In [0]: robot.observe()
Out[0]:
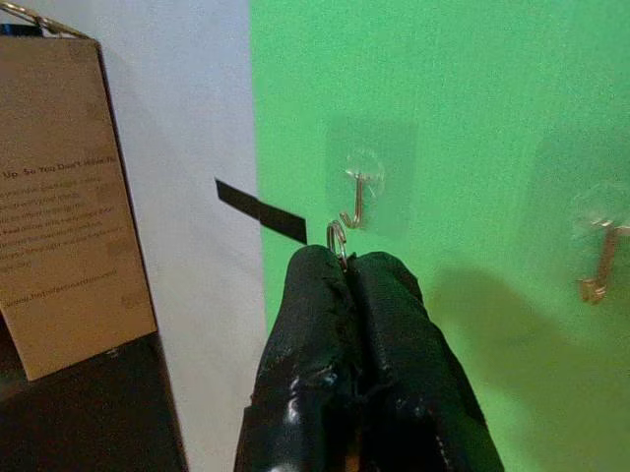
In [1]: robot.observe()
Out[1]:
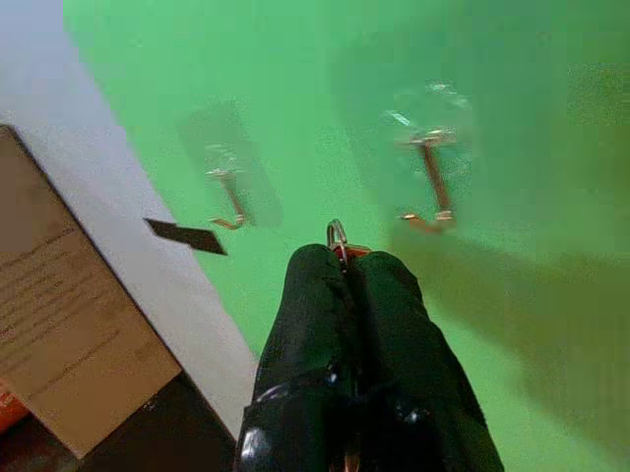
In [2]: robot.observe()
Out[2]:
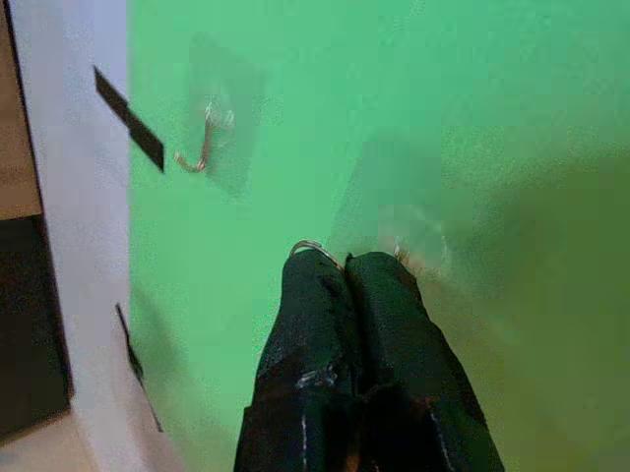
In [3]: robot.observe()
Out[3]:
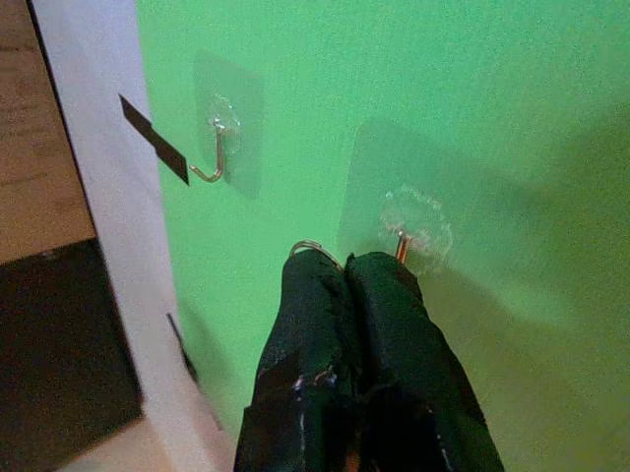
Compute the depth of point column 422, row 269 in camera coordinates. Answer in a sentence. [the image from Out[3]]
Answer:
The distance between the lens and point column 422, row 269 is 4.7 inches.
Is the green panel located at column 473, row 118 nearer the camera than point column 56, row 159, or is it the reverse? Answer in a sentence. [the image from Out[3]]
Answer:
Between point column 56, row 159 and the green panel located at column 473, row 118, the nearer to the camera turns out to be the green panel located at column 473, row 118.
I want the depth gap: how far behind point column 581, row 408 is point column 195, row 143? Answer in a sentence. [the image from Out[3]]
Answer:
The front-to-back separation from point column 581, row 408 back to point column 195, row 143 is 4.6 inches.
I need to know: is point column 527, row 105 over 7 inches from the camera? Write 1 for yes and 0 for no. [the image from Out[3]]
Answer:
0
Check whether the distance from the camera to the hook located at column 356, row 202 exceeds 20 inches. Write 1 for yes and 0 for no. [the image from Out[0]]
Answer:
0
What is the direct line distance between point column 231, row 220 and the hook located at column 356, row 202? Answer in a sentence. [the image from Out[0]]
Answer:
In the real scene, point column 231, row 220 and the hook located at column 356, row 202 are separated by 6.5 inches, point to point.
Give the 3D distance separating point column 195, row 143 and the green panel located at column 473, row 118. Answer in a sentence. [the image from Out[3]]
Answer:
Measured in 3D, the distance from point column 195, row 143 to the green panel located at column 473, row 118 is 6.4 inches.
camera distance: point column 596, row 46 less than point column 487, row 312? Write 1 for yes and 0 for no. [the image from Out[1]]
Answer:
1
